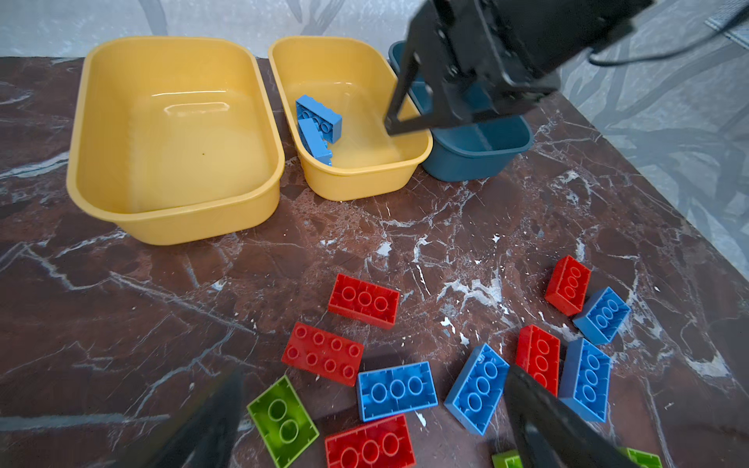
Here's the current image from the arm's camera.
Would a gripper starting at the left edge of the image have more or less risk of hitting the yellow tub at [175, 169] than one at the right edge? more
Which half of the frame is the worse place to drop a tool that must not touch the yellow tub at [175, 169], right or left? left
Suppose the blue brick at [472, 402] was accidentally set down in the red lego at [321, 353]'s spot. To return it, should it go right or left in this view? right
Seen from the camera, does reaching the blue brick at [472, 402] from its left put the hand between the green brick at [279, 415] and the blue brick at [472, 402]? yes
